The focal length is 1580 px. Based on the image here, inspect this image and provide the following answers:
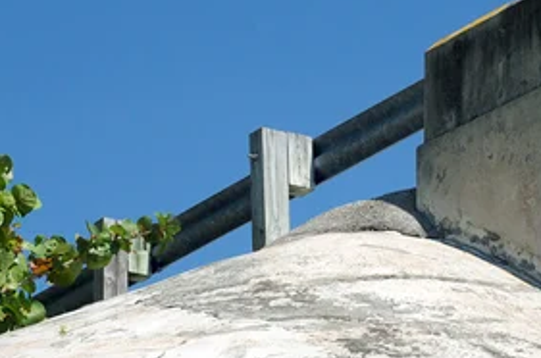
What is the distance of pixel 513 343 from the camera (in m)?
5.06

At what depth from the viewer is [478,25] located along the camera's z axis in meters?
7.05

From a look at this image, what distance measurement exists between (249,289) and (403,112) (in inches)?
90.0

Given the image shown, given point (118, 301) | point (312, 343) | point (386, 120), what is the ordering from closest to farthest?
point (312, 343) < point (118, 301) < point (386, 120)

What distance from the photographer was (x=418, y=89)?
7.71 m

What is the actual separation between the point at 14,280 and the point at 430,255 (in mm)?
1752

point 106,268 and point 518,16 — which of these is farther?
point 106,268

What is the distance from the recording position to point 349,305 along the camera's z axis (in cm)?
535

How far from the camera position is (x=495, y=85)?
6879 millimetres

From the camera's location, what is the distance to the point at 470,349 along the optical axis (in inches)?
191

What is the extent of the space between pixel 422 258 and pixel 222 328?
1443 millimetres

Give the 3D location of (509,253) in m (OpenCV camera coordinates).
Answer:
(1.00, 0.31, 6.59)

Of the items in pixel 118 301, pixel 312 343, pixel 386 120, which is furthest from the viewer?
pixel 386 120

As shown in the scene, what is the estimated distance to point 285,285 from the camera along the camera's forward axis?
18.6 ft

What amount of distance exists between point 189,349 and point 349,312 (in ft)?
2.40

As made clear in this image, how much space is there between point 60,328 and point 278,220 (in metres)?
2.50

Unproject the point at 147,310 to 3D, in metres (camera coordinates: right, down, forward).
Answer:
(-0.44, 0.47, 5.60)

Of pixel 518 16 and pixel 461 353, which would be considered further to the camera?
pixel 518 16

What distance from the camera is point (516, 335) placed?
520cm

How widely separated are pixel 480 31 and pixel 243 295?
6.80ft

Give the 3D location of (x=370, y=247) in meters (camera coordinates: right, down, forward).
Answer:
(0.40, 0.27, 6.31)

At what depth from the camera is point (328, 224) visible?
6984mm

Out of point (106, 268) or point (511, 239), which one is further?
point (106, 268)
